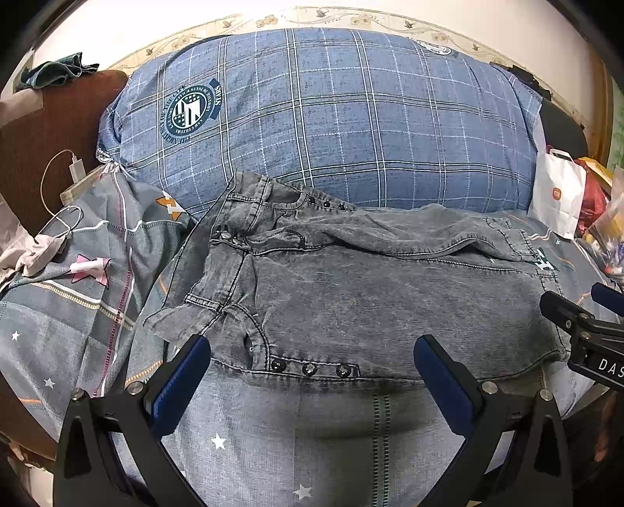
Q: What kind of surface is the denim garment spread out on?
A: It is on a soft piece of furniture, like a bed or sofa, covered with a grey-blue fabric with stars.
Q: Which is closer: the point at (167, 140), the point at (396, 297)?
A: the point at (396, 297)
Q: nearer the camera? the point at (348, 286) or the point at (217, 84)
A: the point at (348, 286)
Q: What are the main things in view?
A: A grey denim garment, a blue plaid cushion, a star-patterned cover, a white bag, a white cable and black gripper jaws.
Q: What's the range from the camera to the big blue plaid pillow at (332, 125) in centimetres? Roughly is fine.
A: approximately 43 cm
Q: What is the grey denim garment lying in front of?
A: It is lying in front of the blue plaid cushion.
